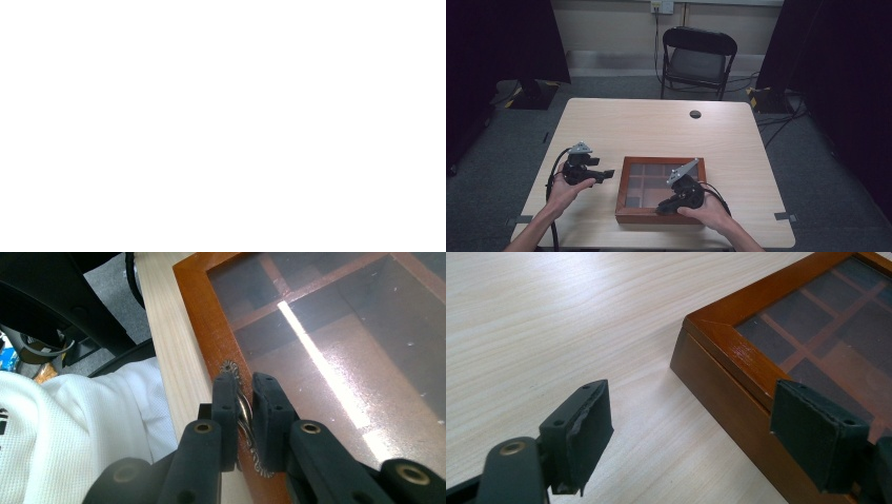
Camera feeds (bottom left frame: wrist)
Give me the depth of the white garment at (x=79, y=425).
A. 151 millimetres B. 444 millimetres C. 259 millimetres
C

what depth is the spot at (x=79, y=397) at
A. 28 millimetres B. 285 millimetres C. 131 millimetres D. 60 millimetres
B

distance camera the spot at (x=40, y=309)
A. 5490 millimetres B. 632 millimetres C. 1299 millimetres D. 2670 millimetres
C

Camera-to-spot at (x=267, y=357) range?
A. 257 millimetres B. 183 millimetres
B

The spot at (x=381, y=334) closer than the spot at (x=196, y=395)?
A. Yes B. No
A

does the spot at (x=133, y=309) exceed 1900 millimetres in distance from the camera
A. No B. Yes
A

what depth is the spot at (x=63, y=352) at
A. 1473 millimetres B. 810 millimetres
A

